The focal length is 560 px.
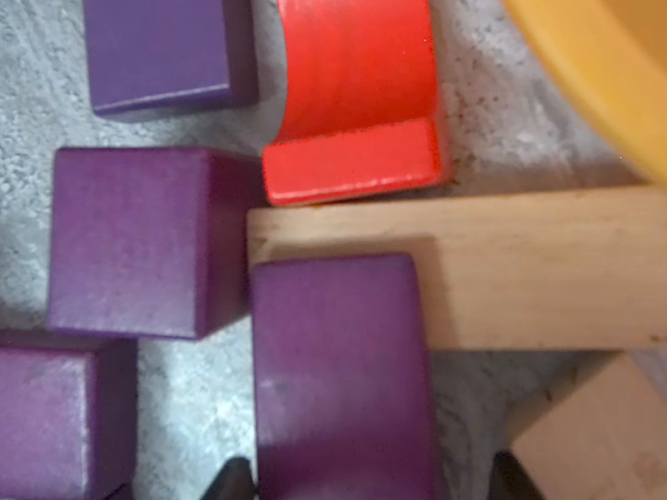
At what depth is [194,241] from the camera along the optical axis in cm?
9.2

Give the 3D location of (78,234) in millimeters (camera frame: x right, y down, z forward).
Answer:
(-43, -3, 98)

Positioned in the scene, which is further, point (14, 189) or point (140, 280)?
point (14, 189)

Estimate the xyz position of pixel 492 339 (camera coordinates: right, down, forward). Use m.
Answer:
(0.027, 0.014, 0.096)

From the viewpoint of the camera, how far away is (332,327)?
91mm

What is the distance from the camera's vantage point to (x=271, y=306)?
0.09 m

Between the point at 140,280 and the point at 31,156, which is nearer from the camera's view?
the point at 140,280

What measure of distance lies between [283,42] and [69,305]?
2.46 inches

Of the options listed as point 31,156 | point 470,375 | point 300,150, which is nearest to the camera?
point 300,150

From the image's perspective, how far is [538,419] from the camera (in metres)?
0.10

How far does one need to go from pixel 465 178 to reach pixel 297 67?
38mm

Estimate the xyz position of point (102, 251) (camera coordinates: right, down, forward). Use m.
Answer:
(-0.038, 0.000, 0.097)

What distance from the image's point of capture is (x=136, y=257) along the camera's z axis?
0.10 m

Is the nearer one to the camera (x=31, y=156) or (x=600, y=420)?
(x=600, y=420)

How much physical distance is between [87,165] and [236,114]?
34mm

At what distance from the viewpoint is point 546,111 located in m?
0.10

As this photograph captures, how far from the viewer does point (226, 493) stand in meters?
0.09

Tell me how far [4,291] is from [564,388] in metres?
0.12

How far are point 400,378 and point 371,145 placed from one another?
0.03 m

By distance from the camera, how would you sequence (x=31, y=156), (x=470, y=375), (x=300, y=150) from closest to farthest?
(x=300, y=150)
(x=470, y=375)
(x=31, y=156)

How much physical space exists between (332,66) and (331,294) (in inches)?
1.54

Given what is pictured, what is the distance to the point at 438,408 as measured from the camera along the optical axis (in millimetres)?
114

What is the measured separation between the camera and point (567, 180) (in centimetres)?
10.4
